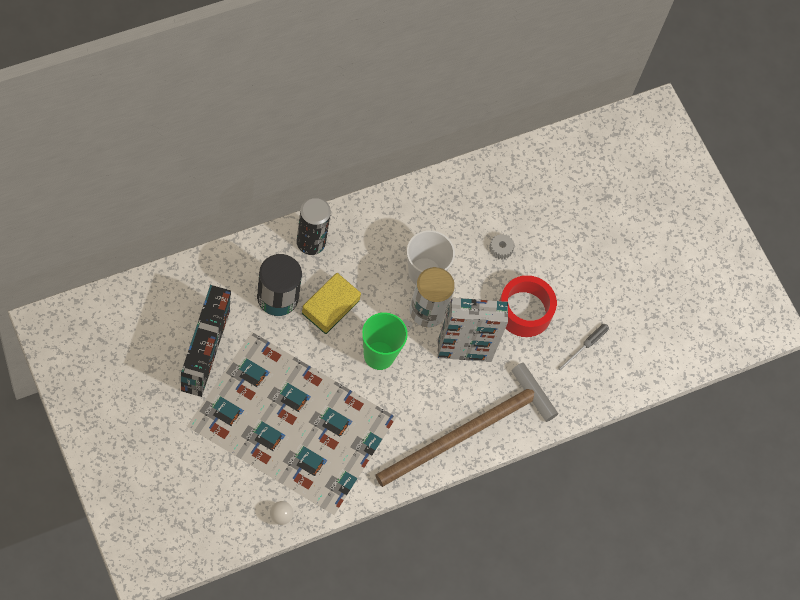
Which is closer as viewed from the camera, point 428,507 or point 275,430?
point 275,430

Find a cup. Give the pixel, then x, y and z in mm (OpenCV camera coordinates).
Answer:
(383, 339), at (-29, 70, 3235)

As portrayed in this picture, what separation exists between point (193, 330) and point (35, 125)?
0.531m

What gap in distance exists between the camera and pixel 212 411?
3.163 meters

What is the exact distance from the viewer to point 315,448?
124.25 inches

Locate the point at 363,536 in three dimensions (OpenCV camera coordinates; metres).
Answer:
(-0.075, 0.488, 3.779)

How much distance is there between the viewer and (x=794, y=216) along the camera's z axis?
419.3 cm

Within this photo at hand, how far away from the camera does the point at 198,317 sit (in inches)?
127.19

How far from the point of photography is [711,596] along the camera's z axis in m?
3.807

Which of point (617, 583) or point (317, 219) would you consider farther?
point (617, 583)

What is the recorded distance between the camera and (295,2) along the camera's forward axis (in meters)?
2.852

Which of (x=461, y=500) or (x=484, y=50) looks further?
(x=461, y=500)

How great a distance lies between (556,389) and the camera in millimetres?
3249

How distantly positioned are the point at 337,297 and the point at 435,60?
0.452 metres

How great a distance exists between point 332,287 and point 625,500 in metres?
0.974

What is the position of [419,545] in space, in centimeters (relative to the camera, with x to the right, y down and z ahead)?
(4.0, 50.7, 378.4)

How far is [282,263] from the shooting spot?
10.397 feet

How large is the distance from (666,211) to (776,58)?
1.104m
